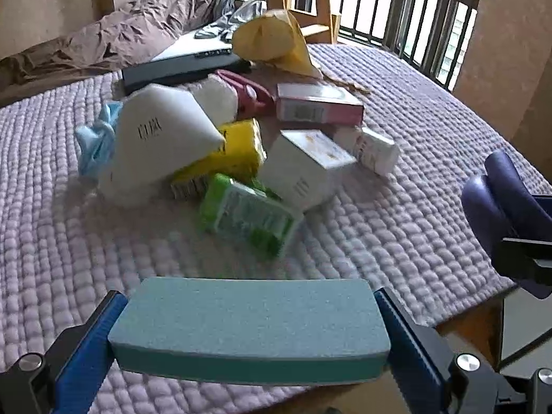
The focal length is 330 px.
> how wide would u say the green packet is
1.3 inches
> How far off is the white box at column 306, row 166 from whoever took this picture?
7.4 inches
> Distance, the teal-edged box at column 186, row 328 to the blue cloth at column 95, row 140?
7.6 inches
> I'd like to know the distance between the green packet at column 239, row 212 and the white box at column 306, row 166.
1.9 inches
